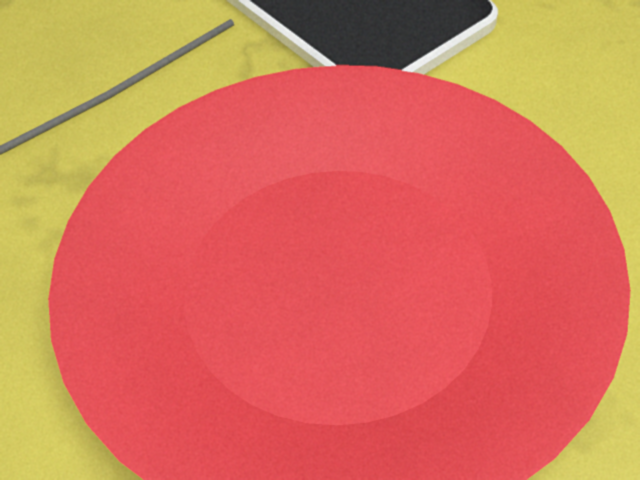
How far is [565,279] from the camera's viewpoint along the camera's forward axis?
9.81 inches

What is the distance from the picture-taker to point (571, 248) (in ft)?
0.834

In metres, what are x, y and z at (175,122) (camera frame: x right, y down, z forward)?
(-0.049, -0.040, 0.289)

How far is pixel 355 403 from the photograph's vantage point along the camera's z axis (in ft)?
0.780

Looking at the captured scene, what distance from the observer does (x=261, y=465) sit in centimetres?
21.9

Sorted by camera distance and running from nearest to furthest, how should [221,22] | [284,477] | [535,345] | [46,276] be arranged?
[284,477] < [535,345] < [46,276] < [221,22]

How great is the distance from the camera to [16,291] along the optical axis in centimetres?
27.2

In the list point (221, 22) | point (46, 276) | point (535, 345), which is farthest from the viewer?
point (221, 22)

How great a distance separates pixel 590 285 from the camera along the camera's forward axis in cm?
24.4

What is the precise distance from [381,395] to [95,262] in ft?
0.309

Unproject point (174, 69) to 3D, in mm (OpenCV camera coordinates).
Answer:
(-57, -67, 335)

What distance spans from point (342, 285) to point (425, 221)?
37 mm

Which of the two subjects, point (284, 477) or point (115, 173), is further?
point (115, 173)

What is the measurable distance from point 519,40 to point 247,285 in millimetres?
155

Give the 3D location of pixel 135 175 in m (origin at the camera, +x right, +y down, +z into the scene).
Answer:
(-0.060, -0.021, 0.278)

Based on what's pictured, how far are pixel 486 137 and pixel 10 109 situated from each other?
0.585 ft

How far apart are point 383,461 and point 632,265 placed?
0.106 metres

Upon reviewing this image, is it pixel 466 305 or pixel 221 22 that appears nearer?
pixel 466 305

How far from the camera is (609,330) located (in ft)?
0.761

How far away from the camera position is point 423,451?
22.1 centimetres

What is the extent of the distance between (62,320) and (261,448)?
6.8 cm

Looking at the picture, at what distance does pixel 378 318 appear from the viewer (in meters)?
0.255
